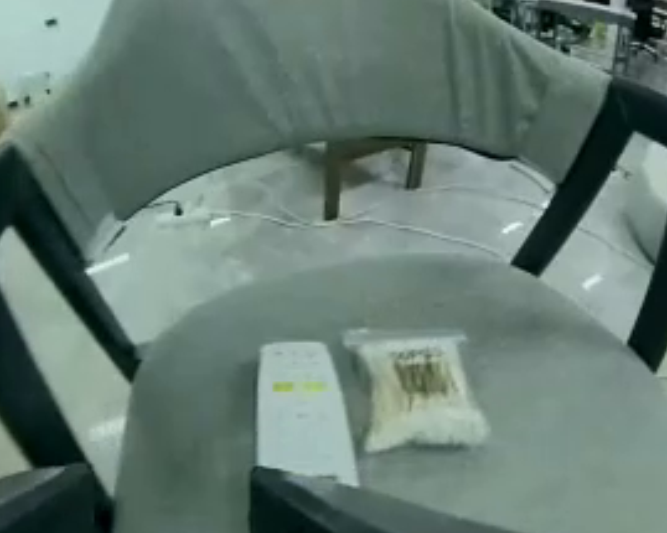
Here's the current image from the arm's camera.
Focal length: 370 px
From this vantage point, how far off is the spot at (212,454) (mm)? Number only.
213
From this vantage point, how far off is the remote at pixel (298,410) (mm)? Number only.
227
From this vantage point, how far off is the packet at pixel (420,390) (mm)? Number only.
264
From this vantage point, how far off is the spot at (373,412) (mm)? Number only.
244
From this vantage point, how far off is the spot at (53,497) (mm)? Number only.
59
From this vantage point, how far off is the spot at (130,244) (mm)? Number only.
1152
